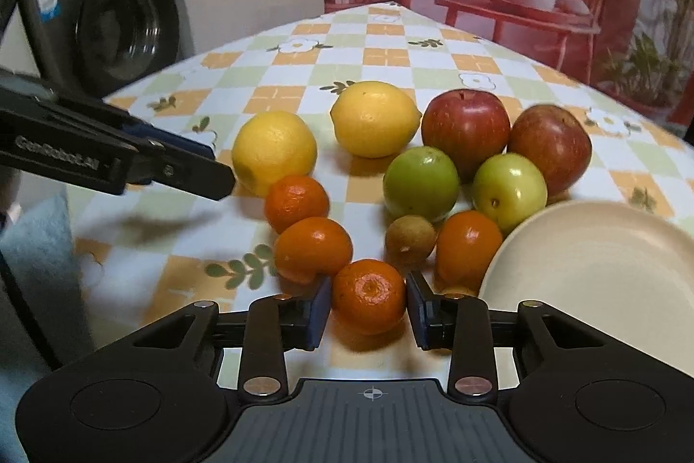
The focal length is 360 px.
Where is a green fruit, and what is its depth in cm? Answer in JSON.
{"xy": [421, 182], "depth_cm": 20.1}
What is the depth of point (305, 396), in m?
0.056
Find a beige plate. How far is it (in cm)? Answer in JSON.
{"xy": [613, 265], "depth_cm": 18.8}
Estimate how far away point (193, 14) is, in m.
1.101
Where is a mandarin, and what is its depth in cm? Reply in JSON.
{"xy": [311, 247], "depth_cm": 16.6}
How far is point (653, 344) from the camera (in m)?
0.146
